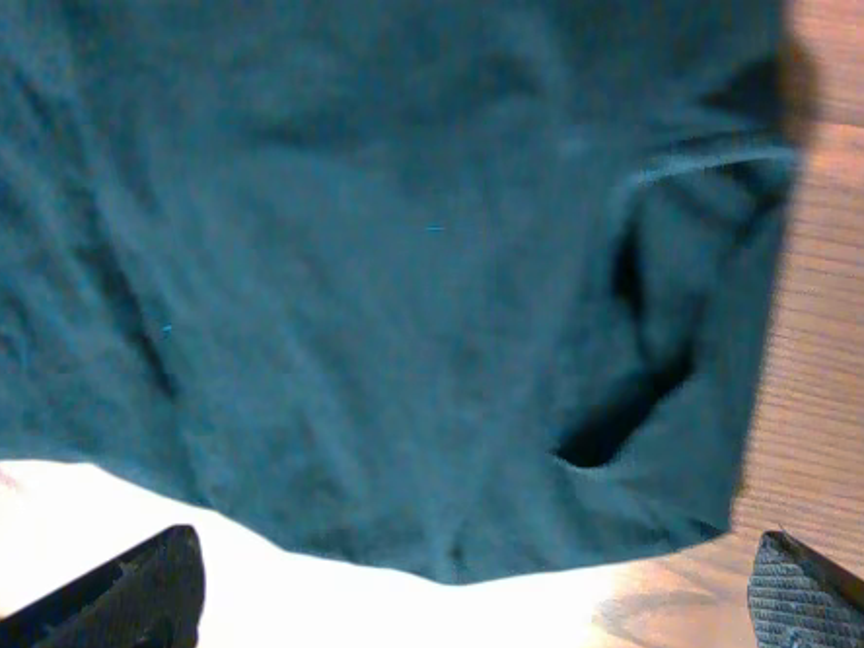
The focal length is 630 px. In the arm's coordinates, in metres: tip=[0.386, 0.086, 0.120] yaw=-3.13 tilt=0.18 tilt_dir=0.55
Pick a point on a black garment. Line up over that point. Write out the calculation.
Black garment: pixel (320, 255)
Where the gripper would land: (542, 257)
Offset right in the picture ≈ -0.079 m
Offset up in the picture ≈ -0.007 m
Picture right, in the arm's axes = (cos(yaw), sin(yaw)) = (cos(-3.13), sin(-3.13)) = (-1.000, -0.012)
Picture up, in the arm's axes = (-sin(yaw), cos(yaw)) = (0.012, -1.000)
Move = offset right · picture right + offset up · picture up = -0.079 · (-1.000, -0.012) + (-0.007) · (0.012, -1.000) = (0.079, 0.008) m
Goal = tip + move = (0.386, 0.086) + (0.079, 0.008) = (0.465, 0.094) m
Distance to move = √(0.079² + 0.008²) = 0.079 m
Lined up to begin with (within 0.02 m)? 0.079 ≥ 0.02, so no
